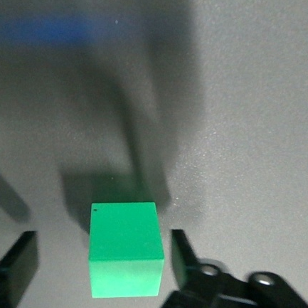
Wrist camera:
the green cube at x=126, y=249 est. width: 3.3 centimetres
camera depth of the green cube at x=126, y=249: 12.6 centimetres
